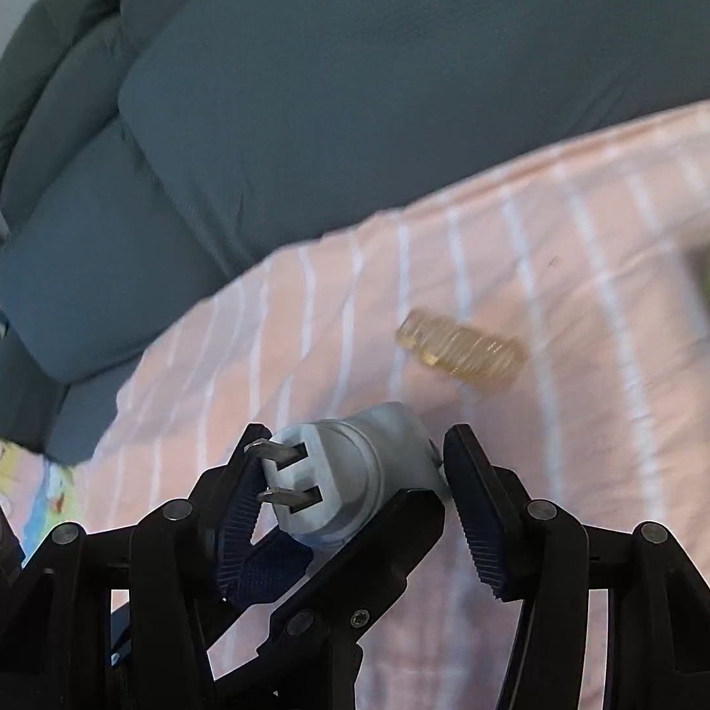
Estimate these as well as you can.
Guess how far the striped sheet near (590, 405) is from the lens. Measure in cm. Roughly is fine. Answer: Looks like 20 cm.
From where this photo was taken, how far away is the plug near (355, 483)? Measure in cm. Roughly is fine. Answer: I'd estimate 11 cm.
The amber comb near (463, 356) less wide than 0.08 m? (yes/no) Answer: Yes.
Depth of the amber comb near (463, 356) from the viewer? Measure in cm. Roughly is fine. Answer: Around 23 cm.
